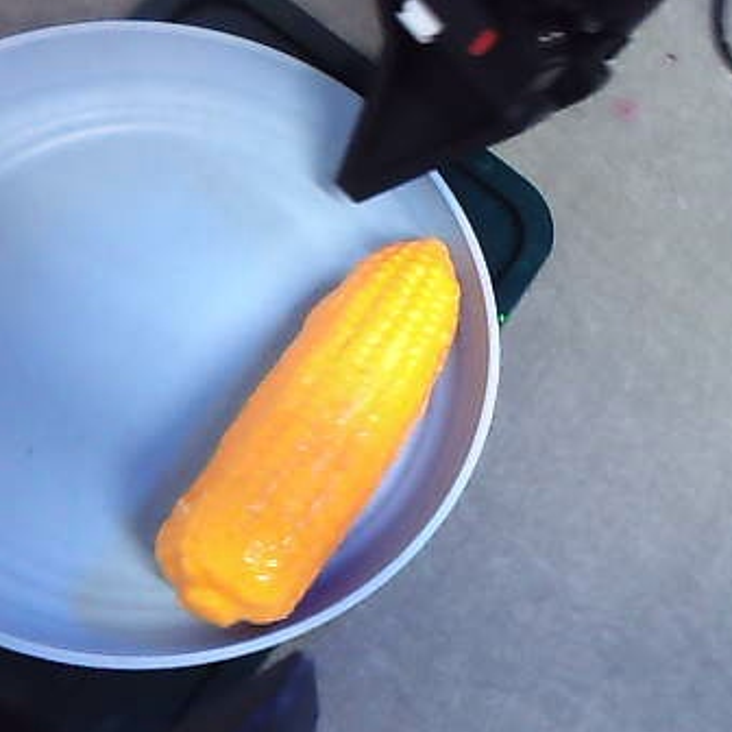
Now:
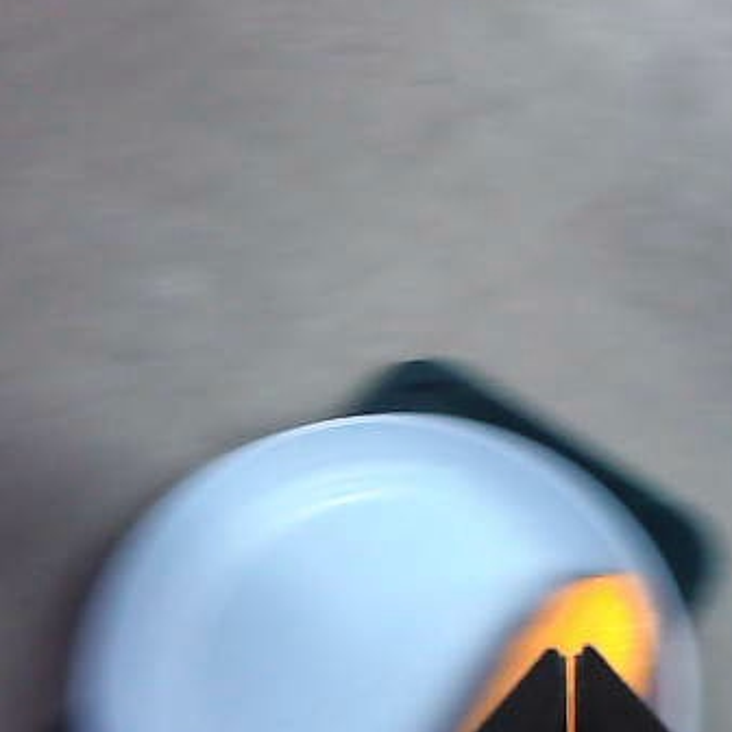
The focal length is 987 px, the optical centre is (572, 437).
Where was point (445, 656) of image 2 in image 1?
[225, 326]
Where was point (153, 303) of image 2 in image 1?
out of view
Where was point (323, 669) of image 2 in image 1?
[74, 331]
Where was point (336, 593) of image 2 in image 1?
[89, 245]
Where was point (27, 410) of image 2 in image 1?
out of view
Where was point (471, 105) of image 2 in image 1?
out of view
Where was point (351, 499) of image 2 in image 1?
[107, 134]
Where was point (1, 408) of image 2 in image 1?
out of view
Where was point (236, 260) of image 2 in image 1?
out of view
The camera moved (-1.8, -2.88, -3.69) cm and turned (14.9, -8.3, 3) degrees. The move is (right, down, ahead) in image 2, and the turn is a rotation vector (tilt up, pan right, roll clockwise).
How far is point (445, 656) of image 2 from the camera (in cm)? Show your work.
Same point in image 1: (225, 326)
Lens distortion: small
Corrected for the turn = (225, 326) rotated by (-14.9, 8.3, -3) degrees = (379, 598)
Disparity in x = 379 - 445 = -66 px
Pixels from centre = 379 - 572 = -193 px
Depth = (focal length · move right - pixels from centre · move ahead) / disparity = (987 · (-1.8) - (-193) · (-3.69)) / (-66) = (-1776.6 - 712.17) / (-66) = -2488.77 / (-66) = 37.7 cm
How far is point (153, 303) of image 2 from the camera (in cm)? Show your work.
Same point in image 1: out of view, so can't triangulate
Estimated depth ≈ 44.2 cm
